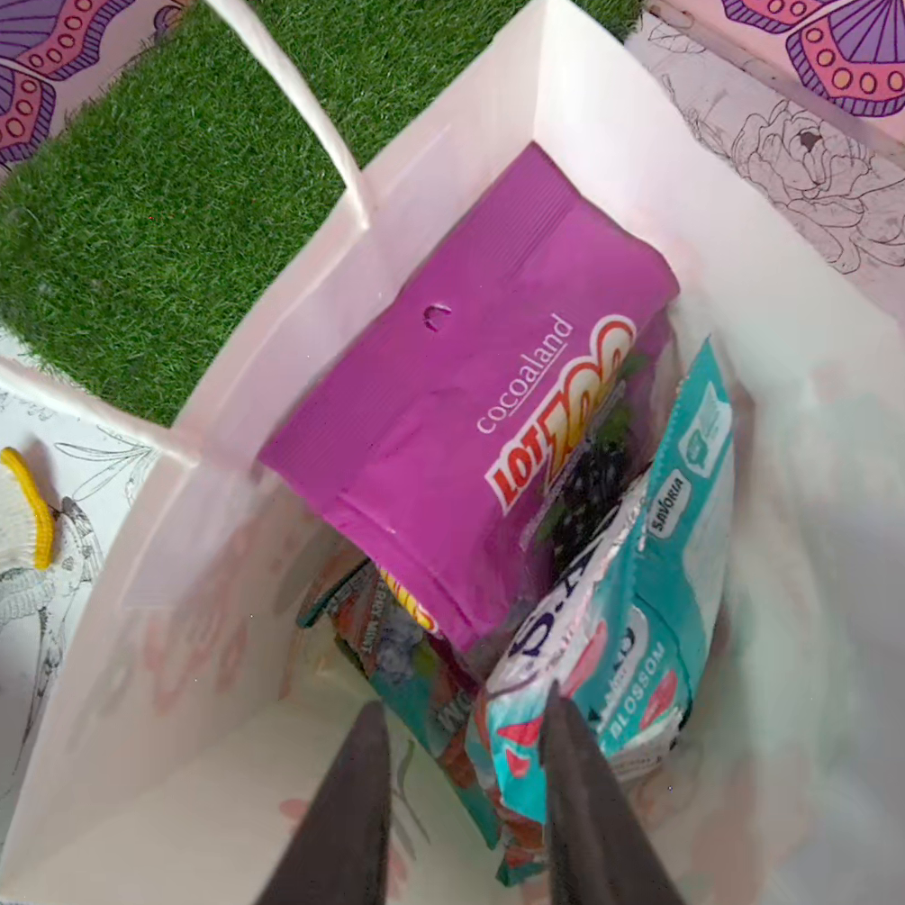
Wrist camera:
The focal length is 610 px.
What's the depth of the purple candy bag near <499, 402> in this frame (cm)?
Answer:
~16.8cm
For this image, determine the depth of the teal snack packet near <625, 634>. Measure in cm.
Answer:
~15.6cm
